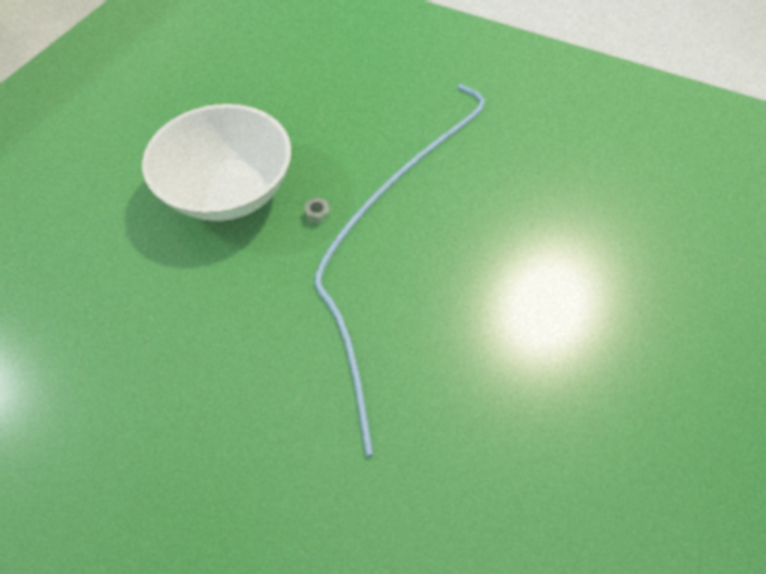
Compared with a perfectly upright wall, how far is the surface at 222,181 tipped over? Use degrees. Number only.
90

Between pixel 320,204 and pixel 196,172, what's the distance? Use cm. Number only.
12.0

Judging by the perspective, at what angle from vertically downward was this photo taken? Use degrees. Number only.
32

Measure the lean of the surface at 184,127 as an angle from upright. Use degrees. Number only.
19

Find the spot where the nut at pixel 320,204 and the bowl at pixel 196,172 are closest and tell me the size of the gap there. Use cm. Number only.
2.6

